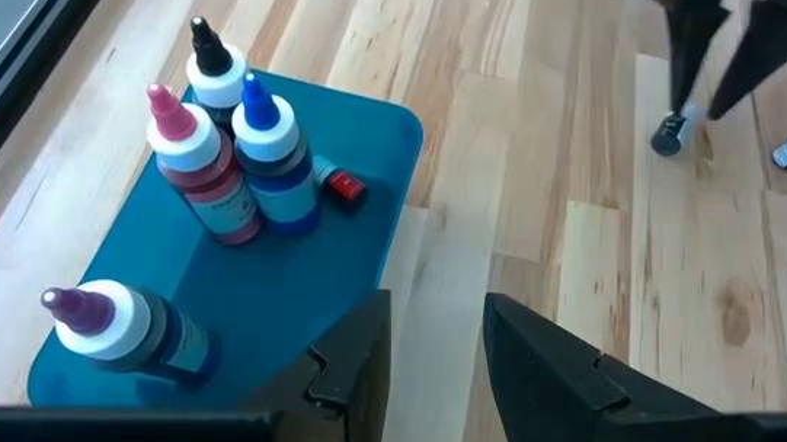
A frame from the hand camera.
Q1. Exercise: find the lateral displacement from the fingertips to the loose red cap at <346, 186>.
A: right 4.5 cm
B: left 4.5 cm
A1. B

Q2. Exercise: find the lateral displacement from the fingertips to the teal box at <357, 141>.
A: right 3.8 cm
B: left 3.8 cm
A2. B

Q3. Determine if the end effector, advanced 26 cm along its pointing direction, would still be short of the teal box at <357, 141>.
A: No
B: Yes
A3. A

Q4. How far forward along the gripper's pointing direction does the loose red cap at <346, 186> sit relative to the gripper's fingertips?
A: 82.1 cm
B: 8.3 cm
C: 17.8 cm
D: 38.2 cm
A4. C

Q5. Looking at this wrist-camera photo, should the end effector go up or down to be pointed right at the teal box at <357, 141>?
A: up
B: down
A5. A

